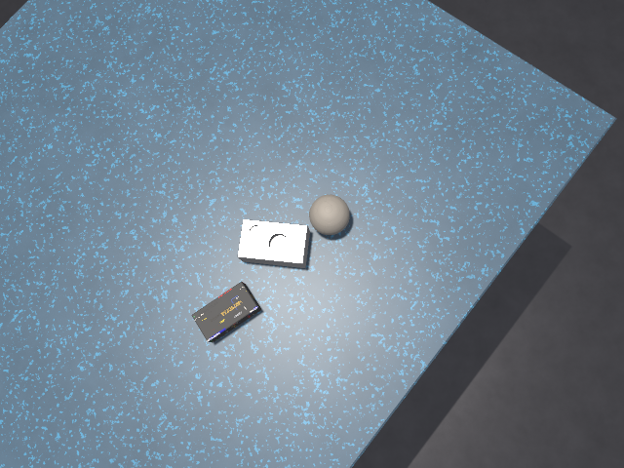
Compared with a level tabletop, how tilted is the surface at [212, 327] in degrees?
Roughly 0 degrees
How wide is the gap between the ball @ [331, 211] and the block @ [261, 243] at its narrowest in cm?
Roughly 0.4 centimeters
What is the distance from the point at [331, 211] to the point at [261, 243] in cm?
Roughly 7.9 centimeters
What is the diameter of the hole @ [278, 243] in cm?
Roughly 2.0 centimeters
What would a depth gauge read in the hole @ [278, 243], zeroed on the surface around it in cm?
Roughly 0.9 centimeters
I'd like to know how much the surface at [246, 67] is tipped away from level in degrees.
Roughly 0 degrees
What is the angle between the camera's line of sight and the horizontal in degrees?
Roughly 76 degrees
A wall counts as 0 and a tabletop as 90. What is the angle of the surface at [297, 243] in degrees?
Roughly 90 degrees
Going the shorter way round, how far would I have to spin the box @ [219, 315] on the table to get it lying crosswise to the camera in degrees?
Roughly 34 degrees
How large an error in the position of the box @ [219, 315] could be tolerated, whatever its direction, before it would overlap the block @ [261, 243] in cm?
Roughly 2.4 centimeters
